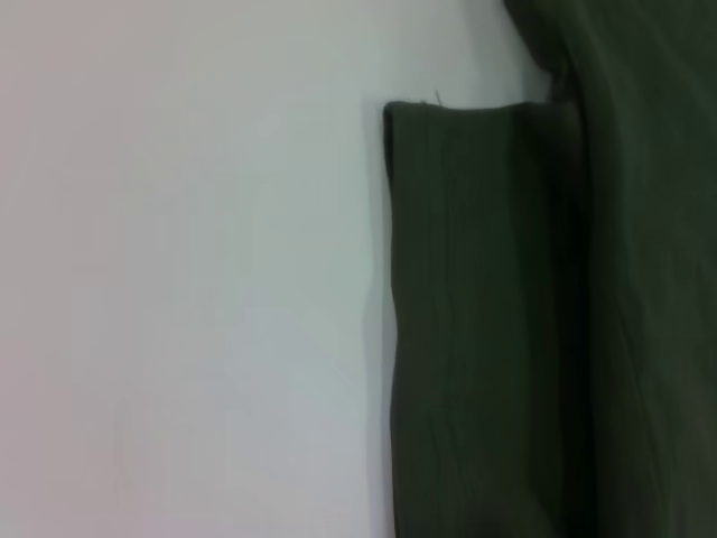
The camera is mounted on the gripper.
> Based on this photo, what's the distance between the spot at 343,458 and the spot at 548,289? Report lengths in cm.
Estimated: 9.1 cm.
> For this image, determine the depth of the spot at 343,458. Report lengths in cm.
19.2 cm or so.
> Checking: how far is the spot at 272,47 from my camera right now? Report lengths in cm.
That's 21.8 cm.
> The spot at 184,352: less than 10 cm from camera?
No
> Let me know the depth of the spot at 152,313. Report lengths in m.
It's roughly 0.184 m from the lens.
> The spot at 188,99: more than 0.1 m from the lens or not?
Yes
